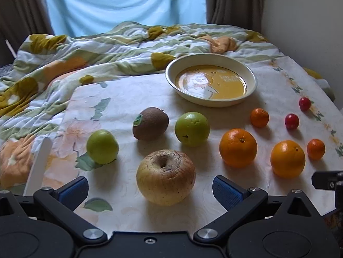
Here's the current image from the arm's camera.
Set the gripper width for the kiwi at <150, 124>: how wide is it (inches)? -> ~1.9 in
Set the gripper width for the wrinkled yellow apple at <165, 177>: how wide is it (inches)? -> ~2.7 in
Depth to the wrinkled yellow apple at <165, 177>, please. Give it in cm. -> ~20.3 cm
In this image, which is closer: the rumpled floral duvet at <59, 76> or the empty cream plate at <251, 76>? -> the empty cream plate
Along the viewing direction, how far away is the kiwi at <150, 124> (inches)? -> ~11.7 in
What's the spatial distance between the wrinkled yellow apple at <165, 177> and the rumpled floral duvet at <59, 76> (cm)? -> ~84.6 cm
